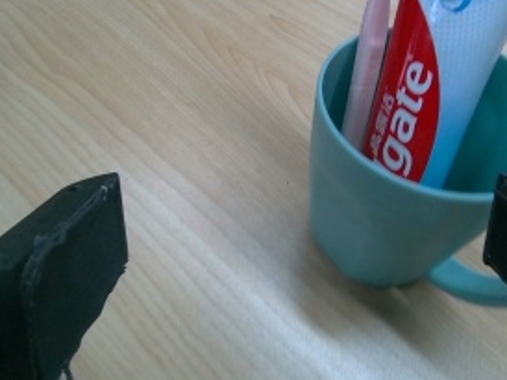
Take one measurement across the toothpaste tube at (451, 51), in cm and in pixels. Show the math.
Actual size ≈ 3.7 cm
Opposite edges: (395, 25), (491, 69)
Apparent size = √((491 - 395)² + (69 - 25)²) = 106 px
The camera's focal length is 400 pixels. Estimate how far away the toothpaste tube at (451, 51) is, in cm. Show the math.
Distance = focal length · actual size / apparent size = 400 · 3.7 / 106 = 14.0 cm
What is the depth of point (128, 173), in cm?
24.6
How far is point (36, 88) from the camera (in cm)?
28.8
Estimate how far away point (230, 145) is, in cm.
25.9
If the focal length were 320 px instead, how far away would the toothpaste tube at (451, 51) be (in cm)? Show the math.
Distance = focal length · actual size / apparent size = 320 · 3.7 / 106 = 11.2 cm
